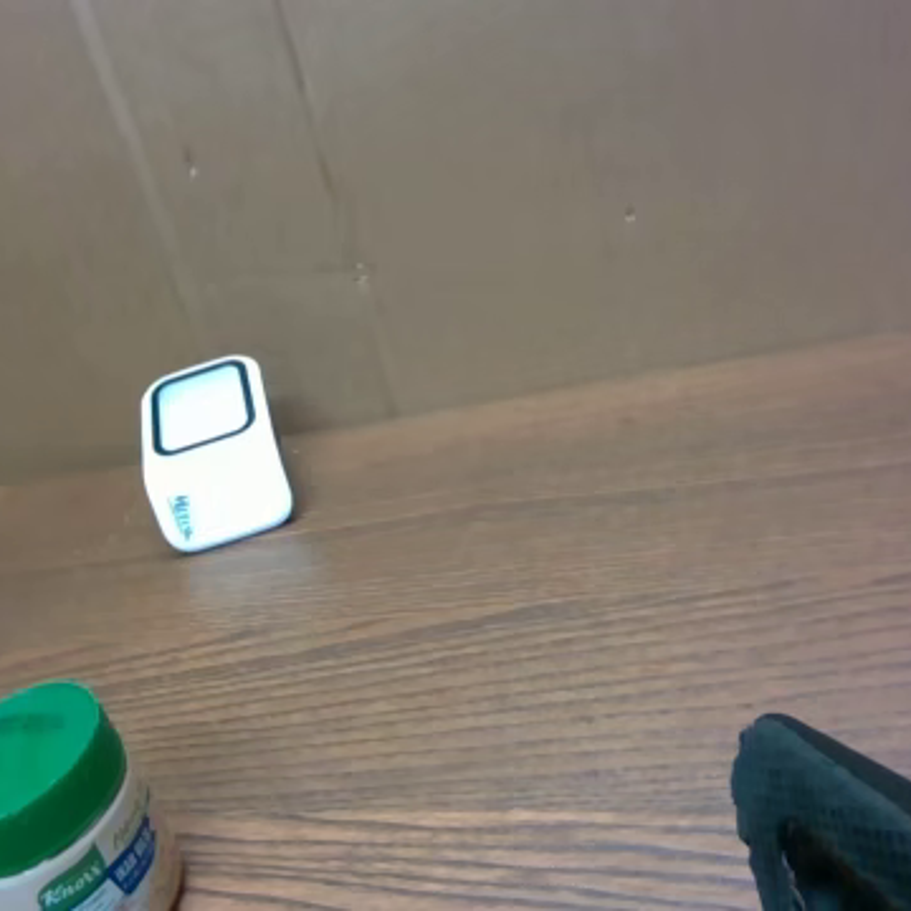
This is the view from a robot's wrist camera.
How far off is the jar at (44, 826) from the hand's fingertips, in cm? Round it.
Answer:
20
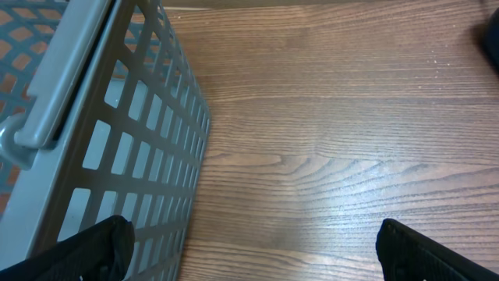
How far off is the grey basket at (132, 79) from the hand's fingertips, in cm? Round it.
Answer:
11
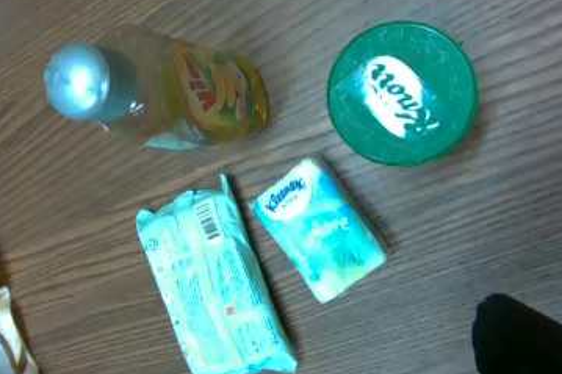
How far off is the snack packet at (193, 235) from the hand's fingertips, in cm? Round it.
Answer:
25
